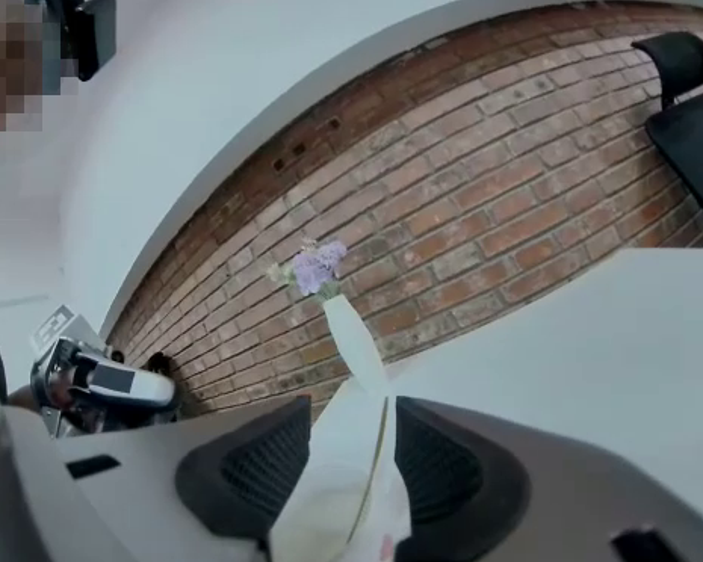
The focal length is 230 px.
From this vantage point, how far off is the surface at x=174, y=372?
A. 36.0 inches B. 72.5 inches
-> A
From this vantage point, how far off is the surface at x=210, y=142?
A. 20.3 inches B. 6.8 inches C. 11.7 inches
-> A
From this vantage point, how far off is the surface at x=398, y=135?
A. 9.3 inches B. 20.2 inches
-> B
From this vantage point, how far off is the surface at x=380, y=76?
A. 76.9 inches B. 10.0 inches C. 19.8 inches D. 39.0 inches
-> C
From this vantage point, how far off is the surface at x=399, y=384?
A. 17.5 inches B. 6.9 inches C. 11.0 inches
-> A
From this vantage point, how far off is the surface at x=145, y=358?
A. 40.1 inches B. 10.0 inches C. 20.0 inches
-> A
